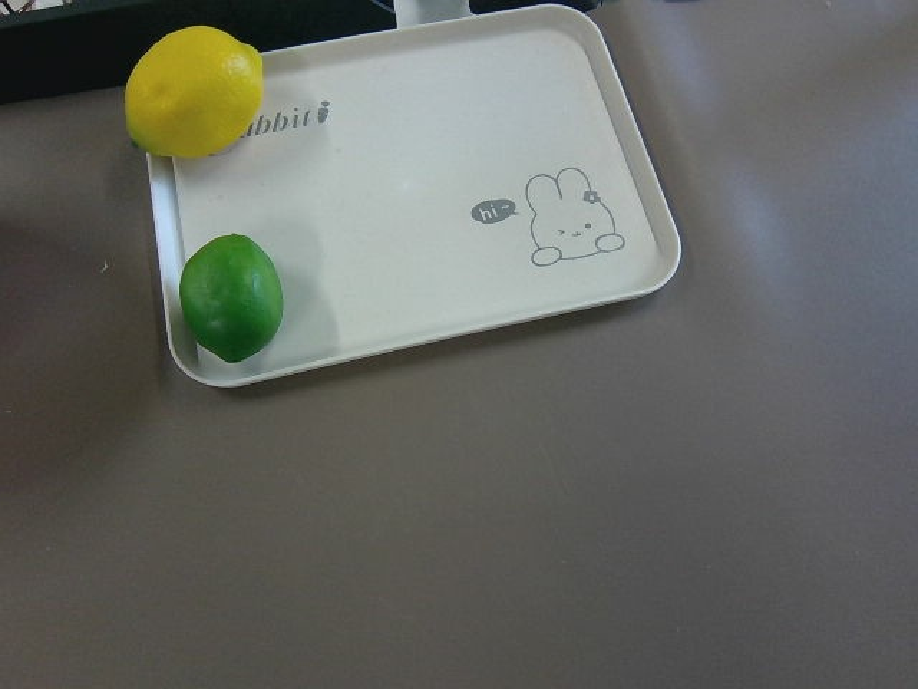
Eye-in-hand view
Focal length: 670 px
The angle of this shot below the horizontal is 72°.
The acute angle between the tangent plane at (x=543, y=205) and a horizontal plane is 0°.
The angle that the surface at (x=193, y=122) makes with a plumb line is 25°.
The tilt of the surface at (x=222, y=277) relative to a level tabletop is 3°.
